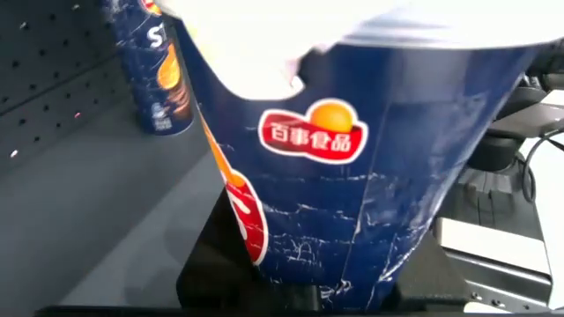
If I drew a straight line from point <44, 53> to point <75, 247>, how long would it be in mm? No need to be exact. Don't use digits. -> One hundred ninety-three millimetres
So how far is point <15, 156> from point <27, 106> in mm? No need to be exact. Don't use digits. -> Fifty-three millimetres
Looking from the camera, how much further away is point <15, 156> than point <75, 247> in mm? No need to be exact. Don't use digits. -> Fifty-three millimetres
